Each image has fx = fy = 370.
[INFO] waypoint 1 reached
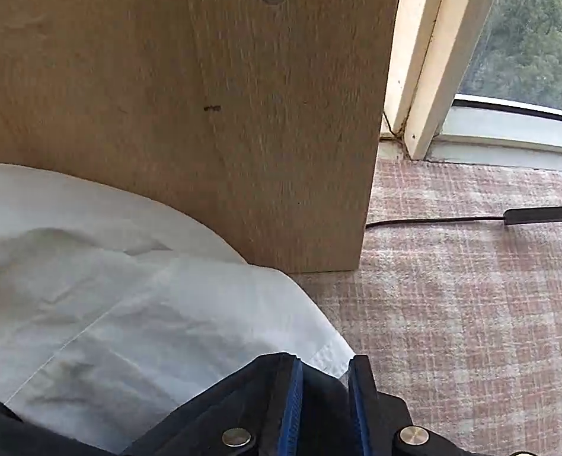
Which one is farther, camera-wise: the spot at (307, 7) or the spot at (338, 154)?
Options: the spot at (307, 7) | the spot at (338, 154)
the spot at (338, 154)
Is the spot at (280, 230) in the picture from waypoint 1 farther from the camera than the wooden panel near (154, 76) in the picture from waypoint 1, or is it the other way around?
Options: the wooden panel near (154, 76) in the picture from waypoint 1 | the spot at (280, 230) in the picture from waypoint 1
the spot at (280, 230) in the picture from waypoint 1
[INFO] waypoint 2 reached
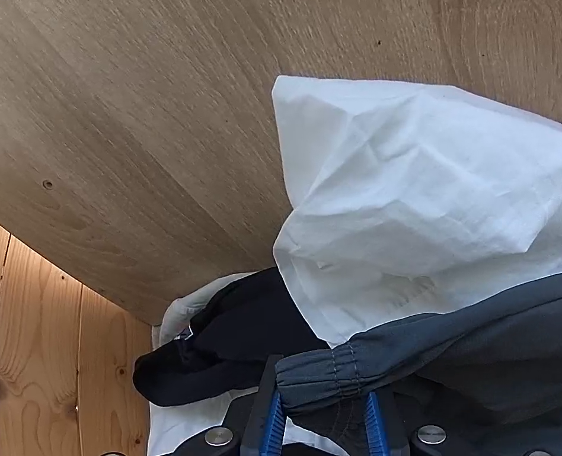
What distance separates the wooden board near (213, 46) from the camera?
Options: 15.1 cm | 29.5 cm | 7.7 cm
15.1 cm
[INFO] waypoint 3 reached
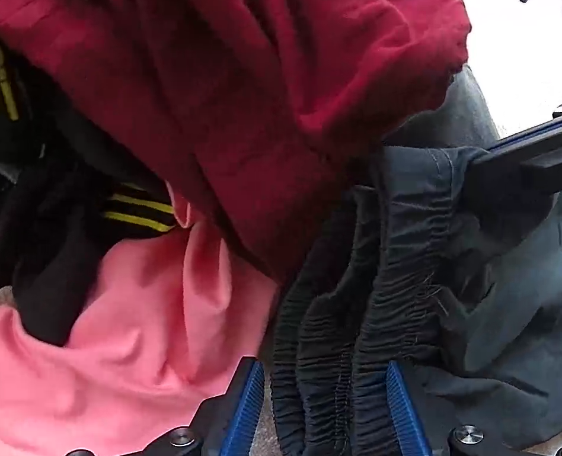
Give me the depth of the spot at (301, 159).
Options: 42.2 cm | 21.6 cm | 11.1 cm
11.1 cm
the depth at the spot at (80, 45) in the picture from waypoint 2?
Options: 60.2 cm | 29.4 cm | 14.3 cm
14.3 cm
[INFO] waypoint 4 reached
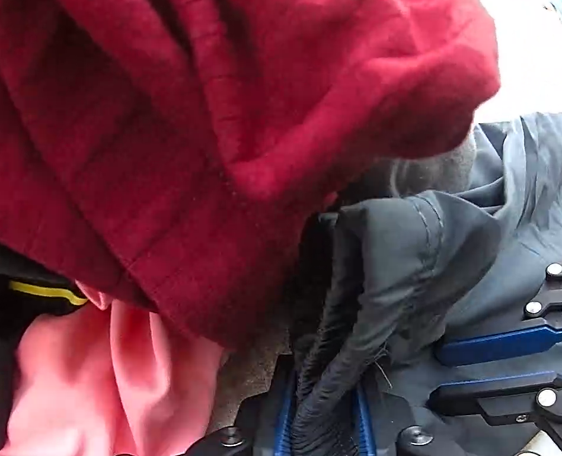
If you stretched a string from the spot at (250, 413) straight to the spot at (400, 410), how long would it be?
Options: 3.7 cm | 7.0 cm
3.7 cm
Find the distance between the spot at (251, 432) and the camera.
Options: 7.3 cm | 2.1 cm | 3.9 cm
7.3 cm
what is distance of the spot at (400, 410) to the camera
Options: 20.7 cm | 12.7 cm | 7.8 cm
7.8 cm
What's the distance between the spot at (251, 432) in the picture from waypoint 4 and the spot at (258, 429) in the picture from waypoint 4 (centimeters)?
0.2 cm
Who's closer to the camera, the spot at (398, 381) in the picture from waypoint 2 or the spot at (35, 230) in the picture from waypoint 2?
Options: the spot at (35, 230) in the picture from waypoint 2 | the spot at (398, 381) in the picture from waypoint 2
the spot at (398, 381) in the picture from waypoint 2
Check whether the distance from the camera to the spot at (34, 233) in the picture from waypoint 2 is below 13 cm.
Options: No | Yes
No
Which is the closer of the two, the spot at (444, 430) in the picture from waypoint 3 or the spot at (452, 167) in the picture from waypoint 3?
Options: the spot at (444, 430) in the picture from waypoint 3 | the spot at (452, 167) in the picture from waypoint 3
the spot at (444, 430) in the picture from waypoint 3
